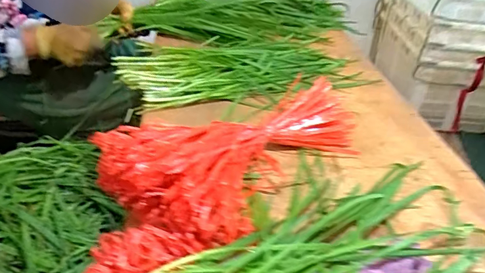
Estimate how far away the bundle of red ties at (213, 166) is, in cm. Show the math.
Edge pixels: (100, 188), (353, 125)
Actual size ≈ 32.6 cm
Size in pixels = sqrt((353 - 100)^2 + (188 - 125)^2) = 261 px
Focal length ≈ 400 px
Distance = focal length * actual size / size in pixels = 400 * 32.6 / 261 = 50.0 cm
